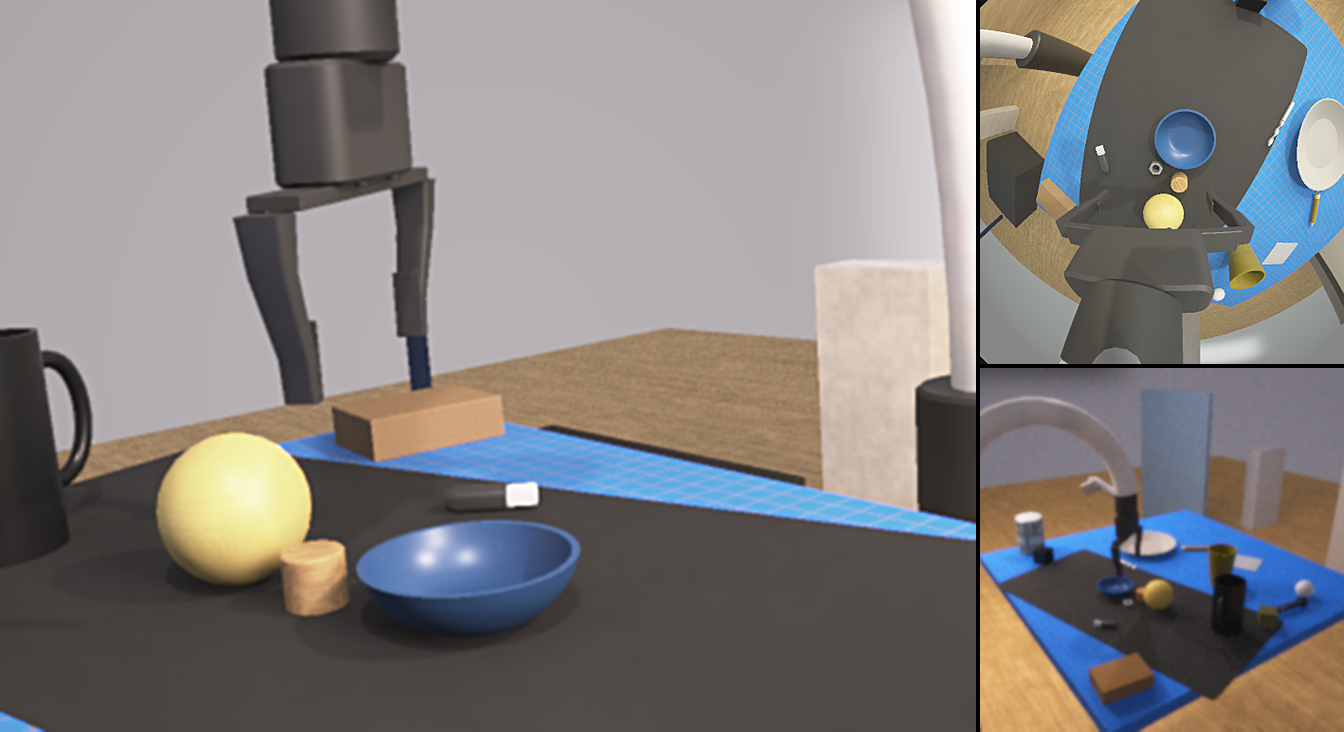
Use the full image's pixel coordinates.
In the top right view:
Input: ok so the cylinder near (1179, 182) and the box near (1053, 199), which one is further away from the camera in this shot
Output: the box
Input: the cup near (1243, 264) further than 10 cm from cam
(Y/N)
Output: Y
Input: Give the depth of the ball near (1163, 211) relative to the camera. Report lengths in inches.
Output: 9.2 in
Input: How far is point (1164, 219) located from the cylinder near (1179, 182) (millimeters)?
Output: 61 mm
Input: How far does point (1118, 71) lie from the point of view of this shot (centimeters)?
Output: 20.8 cm
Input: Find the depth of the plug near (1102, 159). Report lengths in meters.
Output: 0.261 m
